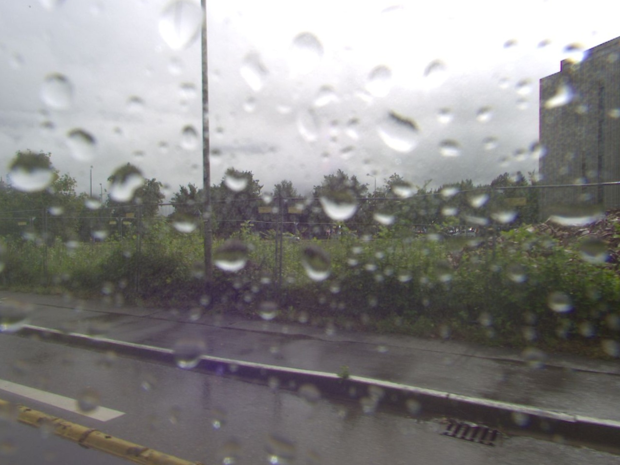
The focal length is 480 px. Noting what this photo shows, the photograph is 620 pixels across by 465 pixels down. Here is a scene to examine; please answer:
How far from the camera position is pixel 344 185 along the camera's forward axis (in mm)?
68193

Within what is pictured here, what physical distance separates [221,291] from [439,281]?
4014mm

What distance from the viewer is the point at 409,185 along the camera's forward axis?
75.7 metres

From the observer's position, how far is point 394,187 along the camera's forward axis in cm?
7395

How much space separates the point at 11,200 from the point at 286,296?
19.5m

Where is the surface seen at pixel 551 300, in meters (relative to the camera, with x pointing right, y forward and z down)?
(3.12, 6.52, 0.85)

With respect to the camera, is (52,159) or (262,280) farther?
(52,159)

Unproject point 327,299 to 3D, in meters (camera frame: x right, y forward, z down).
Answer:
(0.28, 8.12, 1.09)

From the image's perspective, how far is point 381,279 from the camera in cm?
772

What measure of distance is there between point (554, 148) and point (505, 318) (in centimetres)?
7498

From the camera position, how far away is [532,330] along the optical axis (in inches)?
262

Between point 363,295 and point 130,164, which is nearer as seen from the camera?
point 363,295

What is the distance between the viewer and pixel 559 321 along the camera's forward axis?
21.5 feet

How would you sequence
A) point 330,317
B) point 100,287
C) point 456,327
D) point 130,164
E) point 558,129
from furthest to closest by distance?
point 558,129 > point 130,164 > point 100,287 > point 330,317 > point 456,327

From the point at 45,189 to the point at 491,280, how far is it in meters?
21.9

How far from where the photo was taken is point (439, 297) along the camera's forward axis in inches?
292

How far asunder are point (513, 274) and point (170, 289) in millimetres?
6458

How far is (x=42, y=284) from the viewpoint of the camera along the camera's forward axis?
1142 cm

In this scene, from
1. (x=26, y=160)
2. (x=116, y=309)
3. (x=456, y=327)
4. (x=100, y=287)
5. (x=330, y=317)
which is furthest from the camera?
(x=26, y=160)

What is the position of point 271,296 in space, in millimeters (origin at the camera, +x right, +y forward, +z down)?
(-709, 8521, 1104)

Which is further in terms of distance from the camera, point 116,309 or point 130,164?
point 130,164

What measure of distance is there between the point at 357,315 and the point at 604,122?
70701mm

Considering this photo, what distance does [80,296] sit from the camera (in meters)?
10.2
